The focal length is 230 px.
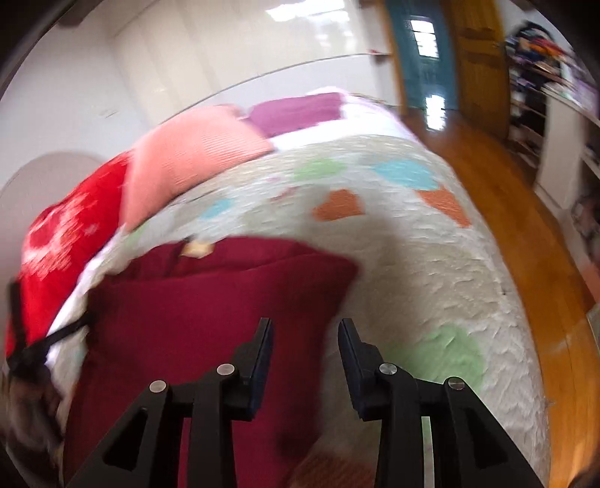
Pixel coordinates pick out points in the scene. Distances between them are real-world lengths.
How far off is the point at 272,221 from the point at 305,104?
23.35 inches

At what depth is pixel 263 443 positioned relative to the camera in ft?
0.400

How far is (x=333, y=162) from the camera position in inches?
13.33

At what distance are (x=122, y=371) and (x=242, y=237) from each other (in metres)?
0.219

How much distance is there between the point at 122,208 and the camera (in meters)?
0.535

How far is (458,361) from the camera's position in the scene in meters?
0.127

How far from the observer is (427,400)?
63 mm

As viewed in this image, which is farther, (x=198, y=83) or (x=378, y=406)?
(x=198, y=83)

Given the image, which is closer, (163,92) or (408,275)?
(408,275)

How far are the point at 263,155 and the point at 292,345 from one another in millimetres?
438

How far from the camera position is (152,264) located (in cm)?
29.6

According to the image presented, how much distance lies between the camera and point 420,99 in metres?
1.949

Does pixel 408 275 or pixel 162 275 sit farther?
pixel 162 275

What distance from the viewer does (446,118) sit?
1.767 metres

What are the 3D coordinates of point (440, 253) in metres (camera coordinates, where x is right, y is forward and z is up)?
(0.129, 0.187, 0.012)

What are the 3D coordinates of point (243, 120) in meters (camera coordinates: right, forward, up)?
(-0.142, 0.471, 0.356)

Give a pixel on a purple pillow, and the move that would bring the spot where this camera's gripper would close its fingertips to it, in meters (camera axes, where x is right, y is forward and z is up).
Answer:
(296, 110), offset (-0.017, 0.477, 0.522)

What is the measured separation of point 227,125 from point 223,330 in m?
0.464
